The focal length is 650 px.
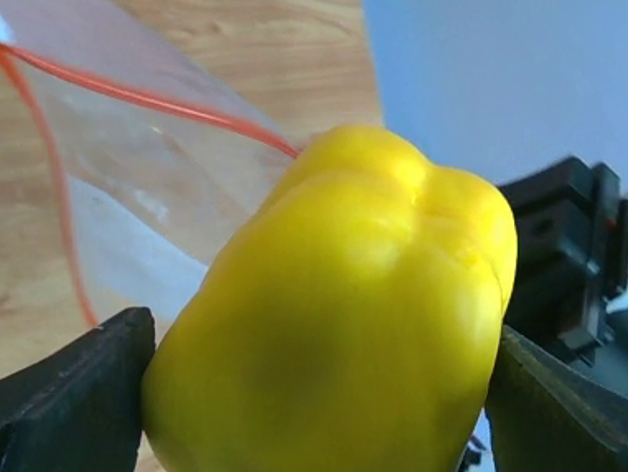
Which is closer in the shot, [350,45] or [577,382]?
[577,382]

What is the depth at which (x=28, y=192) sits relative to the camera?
395 mm

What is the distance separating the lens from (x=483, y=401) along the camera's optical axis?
0.128m

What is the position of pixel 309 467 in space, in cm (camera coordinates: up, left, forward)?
(-4.2, 0.1, 11.7)

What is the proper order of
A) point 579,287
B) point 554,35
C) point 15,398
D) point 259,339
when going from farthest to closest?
point 554,35 → point 579,287 → point 259,339 → point 15,398

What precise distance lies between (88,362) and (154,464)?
37.9 cm

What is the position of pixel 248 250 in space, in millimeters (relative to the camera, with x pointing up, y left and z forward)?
(-3, 12, 121)

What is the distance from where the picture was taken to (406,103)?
798mm

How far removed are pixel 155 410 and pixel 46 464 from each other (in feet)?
0.125

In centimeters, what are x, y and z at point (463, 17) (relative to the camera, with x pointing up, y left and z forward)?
(25.0, -17.2, 73.9)

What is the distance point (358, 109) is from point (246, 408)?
632 mm

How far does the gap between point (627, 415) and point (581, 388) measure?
11 mm

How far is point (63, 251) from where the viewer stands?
0.411m

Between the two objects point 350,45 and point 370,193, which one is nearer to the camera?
point 370,193

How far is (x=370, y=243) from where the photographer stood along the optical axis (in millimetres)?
118

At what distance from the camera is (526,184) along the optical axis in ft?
0.753

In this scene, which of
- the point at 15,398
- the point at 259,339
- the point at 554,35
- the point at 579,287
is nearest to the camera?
the point at 15,398

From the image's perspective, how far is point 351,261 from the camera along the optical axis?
0.116m

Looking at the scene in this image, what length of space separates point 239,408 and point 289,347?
0.049 ft

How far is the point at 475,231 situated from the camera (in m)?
0.131

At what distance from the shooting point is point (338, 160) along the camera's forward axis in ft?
0.458

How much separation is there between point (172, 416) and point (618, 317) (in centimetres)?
17.1

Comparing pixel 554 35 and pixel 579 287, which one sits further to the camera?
pixel 554 35
